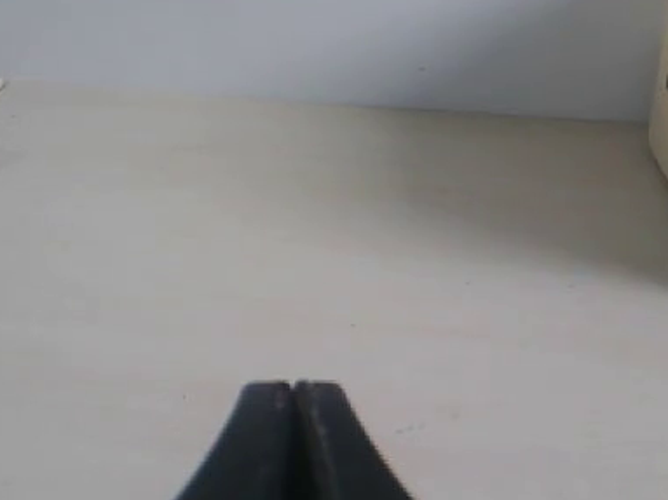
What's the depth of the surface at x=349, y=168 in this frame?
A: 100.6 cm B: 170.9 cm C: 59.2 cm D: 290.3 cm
C
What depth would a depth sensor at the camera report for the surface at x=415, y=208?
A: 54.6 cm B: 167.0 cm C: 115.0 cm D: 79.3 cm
A
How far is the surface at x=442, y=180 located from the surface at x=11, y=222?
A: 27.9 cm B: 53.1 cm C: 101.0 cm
A
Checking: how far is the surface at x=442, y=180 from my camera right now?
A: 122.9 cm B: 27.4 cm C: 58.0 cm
C
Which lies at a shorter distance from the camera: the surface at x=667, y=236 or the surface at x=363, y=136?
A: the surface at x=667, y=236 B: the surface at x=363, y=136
A
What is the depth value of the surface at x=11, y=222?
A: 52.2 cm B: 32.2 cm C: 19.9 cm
A
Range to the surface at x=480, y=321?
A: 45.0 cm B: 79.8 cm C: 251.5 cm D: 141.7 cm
A
